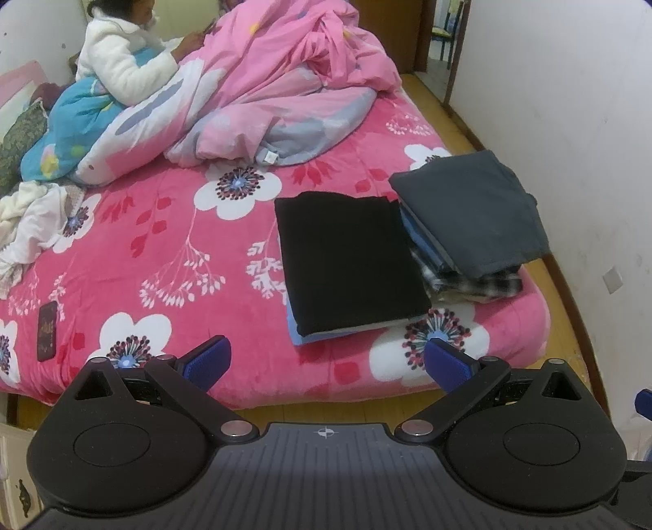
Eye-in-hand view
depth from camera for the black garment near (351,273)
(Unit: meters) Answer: 0.522 meters.
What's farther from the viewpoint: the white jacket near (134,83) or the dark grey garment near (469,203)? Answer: The white jacket.
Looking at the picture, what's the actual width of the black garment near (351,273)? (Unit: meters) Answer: 0.239 meters.
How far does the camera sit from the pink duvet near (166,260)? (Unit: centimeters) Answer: 65.9 centimeters.
